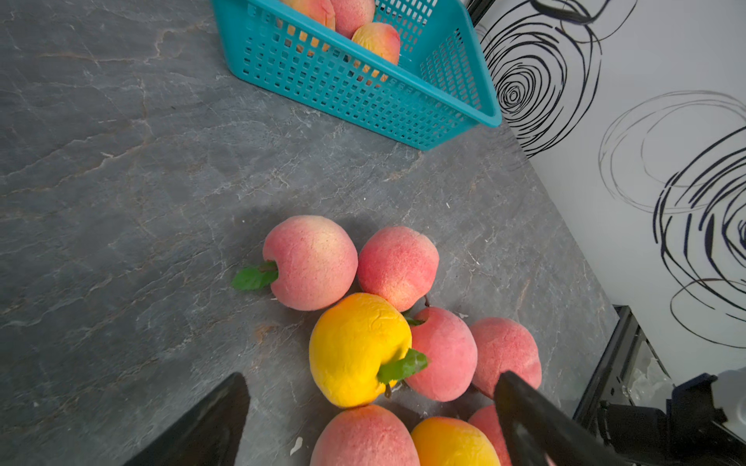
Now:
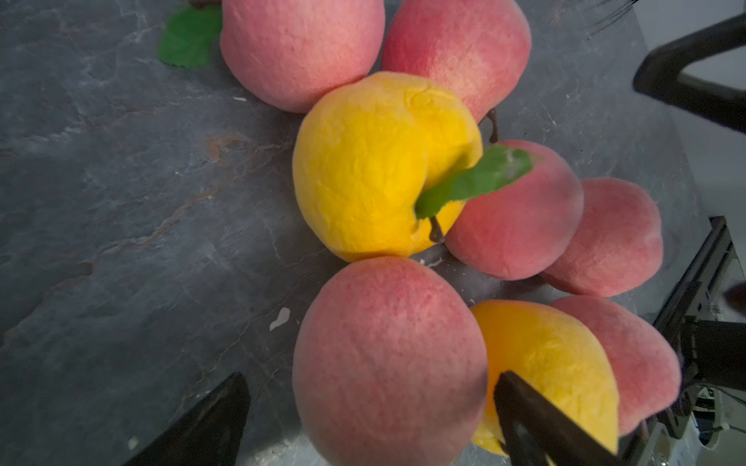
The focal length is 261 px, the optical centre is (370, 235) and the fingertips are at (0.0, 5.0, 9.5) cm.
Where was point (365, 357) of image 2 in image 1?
out of view
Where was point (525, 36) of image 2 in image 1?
[431, 267]
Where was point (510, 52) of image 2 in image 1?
[423, 279]
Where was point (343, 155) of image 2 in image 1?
[339, 362]
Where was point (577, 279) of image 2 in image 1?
[492, 392]
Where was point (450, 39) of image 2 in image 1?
[392, 274]
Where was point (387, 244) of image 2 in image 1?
[362, 401]
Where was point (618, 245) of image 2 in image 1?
[510, 370]
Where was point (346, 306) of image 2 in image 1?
[341, 444]
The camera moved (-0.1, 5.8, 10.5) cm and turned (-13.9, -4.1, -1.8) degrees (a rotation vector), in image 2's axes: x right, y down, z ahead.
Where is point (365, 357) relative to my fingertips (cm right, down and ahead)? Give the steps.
In image 1: out of view, so can't triangulate
Estimated depth ≈ 7.6 cm
Right of the camera ≈ -0.2 cm
Down from the camera ≈ 3.3 cm
From the fingertips = (right, down, depth) − fingertips = (-0.2, 3.3, 7.6) − (0.0, 5.0, 9.5) = (-0.2, -1.7, -1.9) cm
If I closed now, would that point be between the fingertips? no
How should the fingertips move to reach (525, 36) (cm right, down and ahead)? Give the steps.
In image 1: (431, 267)
Lens distortion: small, but non-square pixels can throw off triangulation
Estimated depth ≈ 12.3 cm
Right of the camera ≈ 7.3 cm
Down from the camera ≈ -8.8 cm
From the fingertips = (right, down, depth) − fingertips = (7.3, -8.8, 12.3) − (0.0, 5.0, 9.5) = (7.3, -13.8, 2.8) cm
If I closed now, would that point be between the fingertips? no
